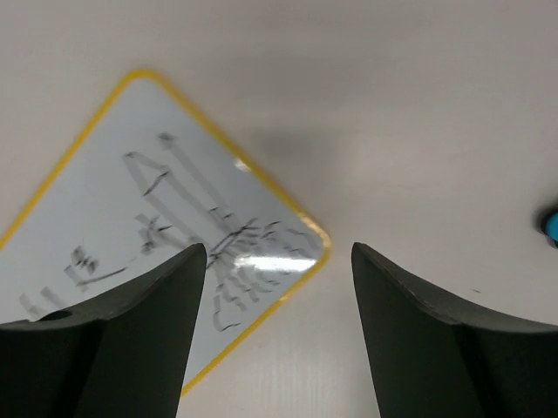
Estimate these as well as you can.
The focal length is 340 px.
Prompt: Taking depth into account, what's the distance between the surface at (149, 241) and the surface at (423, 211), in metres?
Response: 0.219 metres

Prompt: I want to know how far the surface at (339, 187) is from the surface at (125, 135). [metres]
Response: 0.169 metres

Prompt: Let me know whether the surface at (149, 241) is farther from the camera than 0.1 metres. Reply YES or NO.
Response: YES

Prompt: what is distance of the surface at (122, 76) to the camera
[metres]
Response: 0.252 metres

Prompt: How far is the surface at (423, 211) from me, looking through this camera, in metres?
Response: 0.260 metres

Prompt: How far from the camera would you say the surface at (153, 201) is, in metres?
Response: 0.270 metres

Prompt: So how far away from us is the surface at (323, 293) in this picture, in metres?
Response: 0.281 metres

